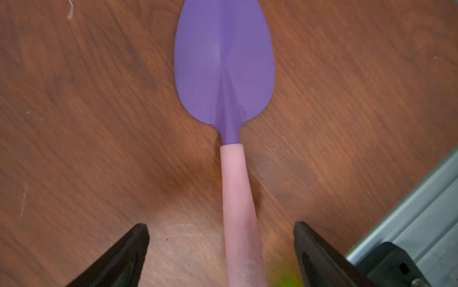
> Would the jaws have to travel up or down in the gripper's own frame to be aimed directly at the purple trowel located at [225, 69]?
up
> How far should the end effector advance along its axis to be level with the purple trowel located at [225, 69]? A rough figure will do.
~3 in
